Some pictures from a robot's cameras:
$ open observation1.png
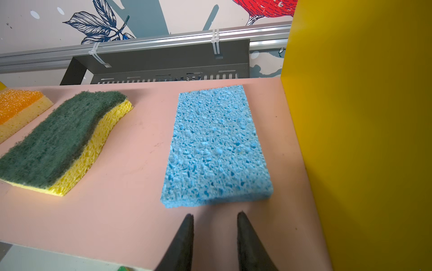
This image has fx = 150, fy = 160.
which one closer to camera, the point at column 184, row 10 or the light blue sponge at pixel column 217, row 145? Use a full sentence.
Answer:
Between the point at column 184, row 10 and the light blue sponge at pixel column 217, row 145, the one closer to the camera is the light blue sponge at pixel column 217, row 145.
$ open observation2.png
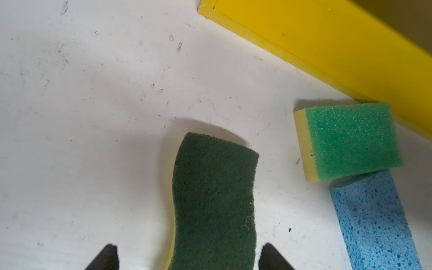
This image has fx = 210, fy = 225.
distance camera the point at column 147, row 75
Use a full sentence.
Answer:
The point at column 147, row 75 lies at roughly 17.6 cm from the camera.
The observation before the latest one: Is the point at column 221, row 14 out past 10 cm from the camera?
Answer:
Yep
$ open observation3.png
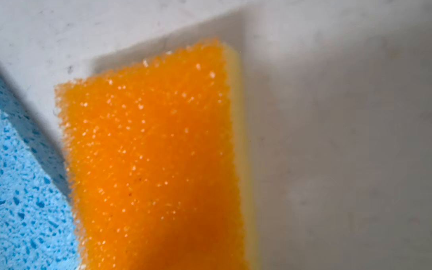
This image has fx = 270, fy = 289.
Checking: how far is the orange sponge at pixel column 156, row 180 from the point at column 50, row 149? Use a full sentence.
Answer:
The distance separating the orange sponge at pixel column 156, row 180 and the point at column 50, row 149 is roughly 7.1 cm.
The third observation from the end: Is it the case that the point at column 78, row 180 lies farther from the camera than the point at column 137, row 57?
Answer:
Nope
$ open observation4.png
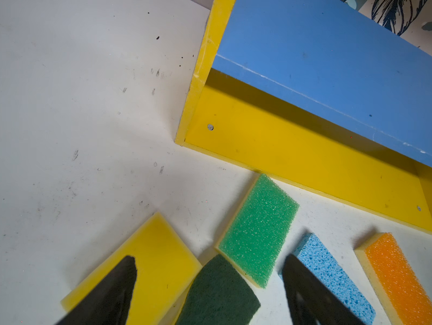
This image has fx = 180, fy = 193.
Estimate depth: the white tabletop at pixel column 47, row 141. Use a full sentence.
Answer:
Seen from the camera, the white tabletop at pixel column 47, row 141 lies at a depth of 20.0 cm.
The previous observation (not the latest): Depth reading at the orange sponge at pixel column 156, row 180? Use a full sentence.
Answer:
The orange sponge at pixel column 156, row 180 appears at a camera distance of 8.8 cm.
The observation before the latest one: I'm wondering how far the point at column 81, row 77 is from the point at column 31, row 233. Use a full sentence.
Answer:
The distance from the point at column 31, row 233 to the point at column 81, row 77 is 7.5 cm.
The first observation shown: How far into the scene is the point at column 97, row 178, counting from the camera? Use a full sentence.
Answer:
The point at column 97, row 178 has a depth from the camera of 13.4 cm.
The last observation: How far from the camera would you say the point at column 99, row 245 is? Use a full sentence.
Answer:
In camera coordinates, the point at column 99, row 245 has a depth of 18.5 cm.
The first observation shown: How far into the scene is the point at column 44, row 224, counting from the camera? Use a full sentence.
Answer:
The estimated depth of the point at column 44, row 224 from the camera is 11.4 cm.
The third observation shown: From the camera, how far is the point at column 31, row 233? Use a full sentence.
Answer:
The distance from the camera to the point at column 31, row 233 is 11.9 cm.
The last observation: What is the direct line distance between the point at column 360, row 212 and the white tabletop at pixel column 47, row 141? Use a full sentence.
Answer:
The straight-line distance between the point at column 360, row 212 and the white tabletop at pixel column 47, row 141 is 47.2 cm.
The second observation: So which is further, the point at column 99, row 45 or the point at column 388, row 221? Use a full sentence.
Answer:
Between the point at column 99, row 45 and the point at column 388, row 221, the object deeper in the scene is the point at column 388, row 221.
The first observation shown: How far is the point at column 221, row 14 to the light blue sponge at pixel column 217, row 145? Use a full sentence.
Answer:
The segment joining the point at column 221, row 14 and the light blue sponge at pixel column 217, row 145 has a length of 31.3 cm.
